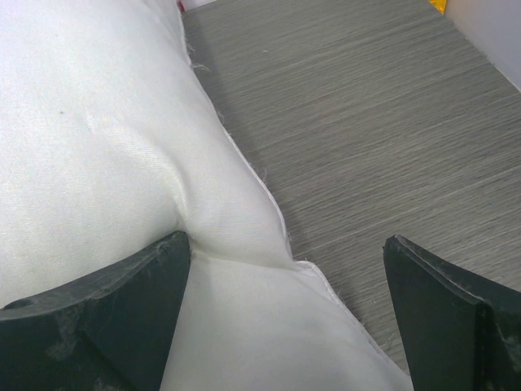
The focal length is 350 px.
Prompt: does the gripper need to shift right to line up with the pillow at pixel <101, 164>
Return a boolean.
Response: false

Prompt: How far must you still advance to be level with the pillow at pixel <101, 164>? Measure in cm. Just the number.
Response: 1.9

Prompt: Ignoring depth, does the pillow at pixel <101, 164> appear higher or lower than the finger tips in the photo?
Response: higher

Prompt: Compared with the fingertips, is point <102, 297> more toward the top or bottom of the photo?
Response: bottom

